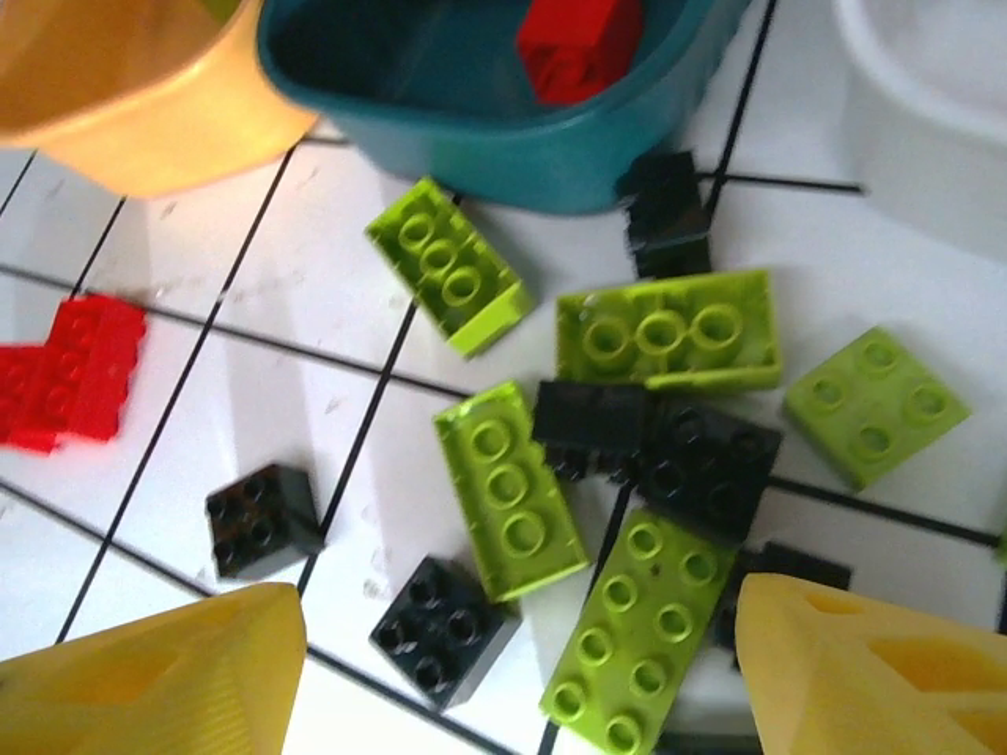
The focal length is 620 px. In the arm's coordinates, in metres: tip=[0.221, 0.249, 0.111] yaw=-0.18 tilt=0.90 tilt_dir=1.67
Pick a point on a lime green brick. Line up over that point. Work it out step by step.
Lime green brick: pixel (526, 541)
Going straight down, the gripper lands at: (624, 623)
Gap right in the picture ≈ -0.028 m
Gap up in the picture ≈ 0.024 m
Picture right, in the arm's axes = (cos(yaw), sin(yaw)) = (cos(-0.18), sin(-0.18)) = (0.984, -0.179)
Picture up, in the arm's axes = (-sin(yaw), cos(yaw)) = (0.179, 0.984)
Move = gap right · picture right + gap up · picture up = -0.028 · (0.984, -0.179) + 0.024 · (0.179, 0.984) = (-0.023, 0.029) m
Goal = tip + move = (0.221, 0.249) + (-0.023, 0.029) = (0.198, 0.278) m
Distance to move = √((-0.023)² + 0.029²) = 0.037 m
Lined up before the move (within 0.02 m)? 0.037 ≥ 0.02, so no
